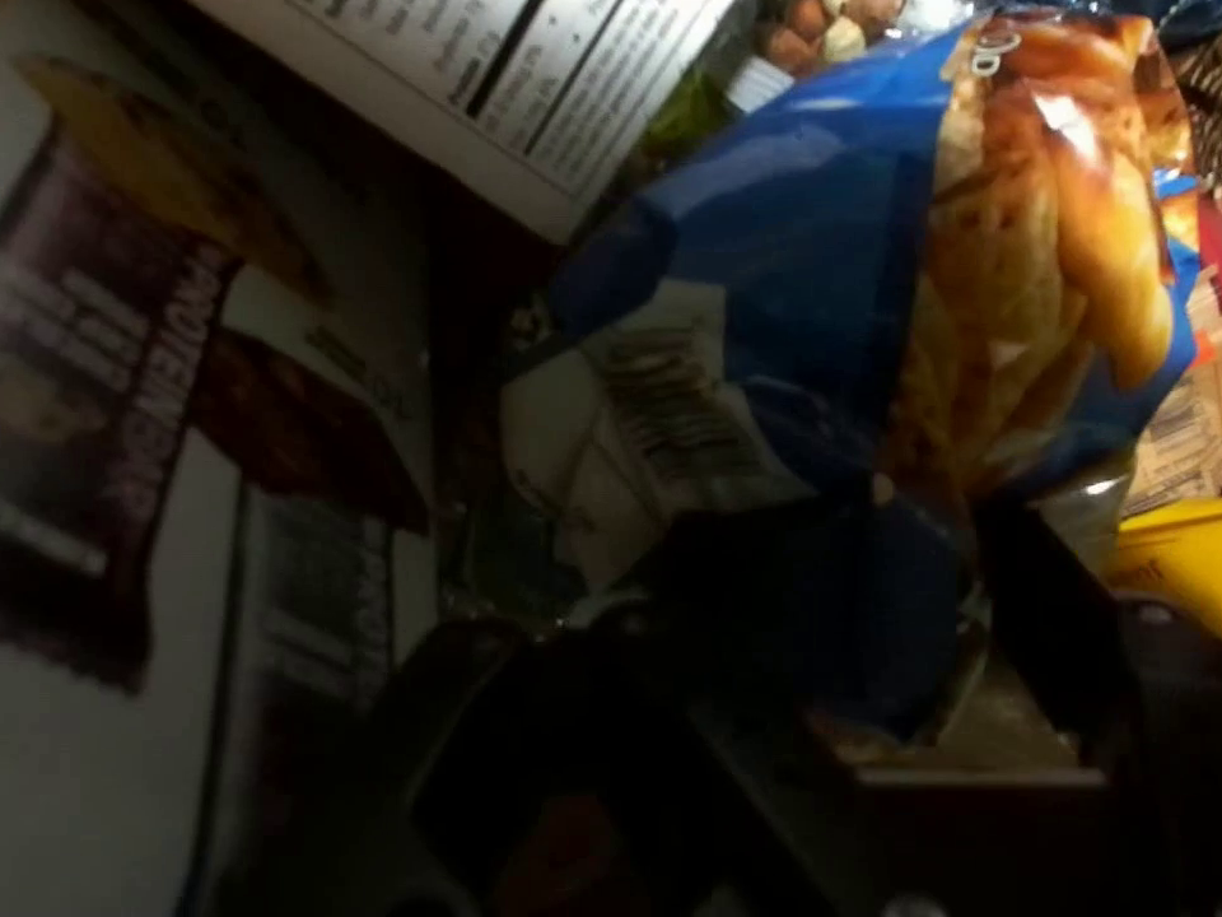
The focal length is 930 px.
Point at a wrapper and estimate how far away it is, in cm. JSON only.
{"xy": [871, 313], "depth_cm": 13.1}
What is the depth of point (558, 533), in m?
0.146
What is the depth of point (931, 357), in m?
0.136
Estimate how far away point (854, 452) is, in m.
0.133
